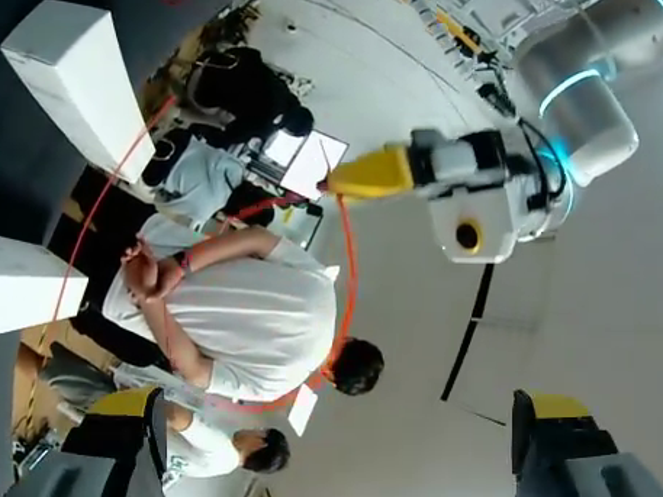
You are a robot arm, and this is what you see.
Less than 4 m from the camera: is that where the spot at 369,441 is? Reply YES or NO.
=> YES
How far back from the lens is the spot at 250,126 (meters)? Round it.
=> 1.5 m
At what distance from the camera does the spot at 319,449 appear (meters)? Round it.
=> 2.6 m
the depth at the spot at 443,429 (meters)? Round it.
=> 1.6 m
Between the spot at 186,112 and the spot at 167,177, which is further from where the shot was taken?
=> The spot at 186,112
